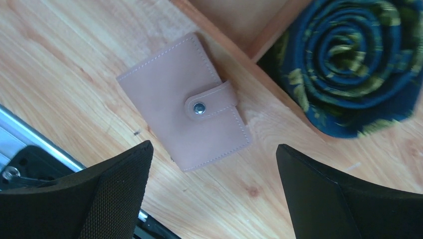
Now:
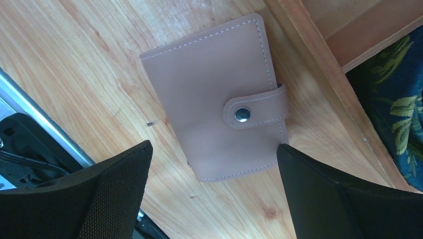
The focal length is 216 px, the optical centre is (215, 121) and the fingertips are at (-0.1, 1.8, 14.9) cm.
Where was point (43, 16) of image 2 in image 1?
[39, 64]
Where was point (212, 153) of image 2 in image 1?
[188, 145]
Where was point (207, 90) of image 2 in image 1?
[170, 95]
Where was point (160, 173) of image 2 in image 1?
[153, 174]
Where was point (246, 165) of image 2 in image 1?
[218, 150]
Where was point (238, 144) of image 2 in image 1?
[205, 133]
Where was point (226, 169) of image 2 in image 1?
[203, 157]
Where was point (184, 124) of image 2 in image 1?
[160, 126]
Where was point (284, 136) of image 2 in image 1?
[239, 121]
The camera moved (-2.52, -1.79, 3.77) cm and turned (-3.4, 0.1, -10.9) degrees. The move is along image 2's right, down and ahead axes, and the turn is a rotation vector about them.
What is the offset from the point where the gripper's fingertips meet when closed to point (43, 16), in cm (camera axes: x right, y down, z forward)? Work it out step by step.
In image 1: (39, 64)
Lens distortion: small
With the camera's turn undone = (39, 64) rotated by (3.4, -0.1, 10.9) degrees = (50, 17)
Parallax in x = 50 - 43 = 7 px, too small to triangulate
Depth by eye: about 14.5 cm
Right of the camera: about -11.7 cm
Down from the camera: about -7.2 cm
Offset = (right, down, depth) - fingertips = (-11.7, -7.2, 14.5) - (-0.1, 1.8, 14.9) = (-11.6, -9.0, -0.4) cm
Would closing now pinch that exact spot? no
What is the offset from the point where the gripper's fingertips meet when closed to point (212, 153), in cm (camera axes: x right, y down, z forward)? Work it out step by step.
In image 1: (188, 145)
Lens distortion: small
With the camera's turn undone = (188, 145) rotated by (3.4, -0.1, 10.9) degrees = (185, 127)
Parallax in x = 185 - 212 = -27 px
Pixels from centre = 185 - 215 = -30 px
Depth = (focal length * move right - pixels from centre * move ahead) / parallax = (216 * (-2.52) - (-30) * 3.77) / (-27) = (-544.32 - (-113.1)) / (-27) = -431.22 / (-27) = 16.0 cm
Right of the camera = (x - centre x) * depth / focal length = (212 - 215) * 16.0 / 216 = -0.2 cm
Down from the camera = (y - centre y) * depth / focal length = (153 - 121) * 16.0 / 216 = 2.4 cm
Offset = (right, down, depth) - fingertips = (-0.2, 2.4, 16.0) - (-0.1, 1.8, 14.9) = (-0.1, 0.6, 1.1) cm
Would closing now pinch that exact spot? maybe
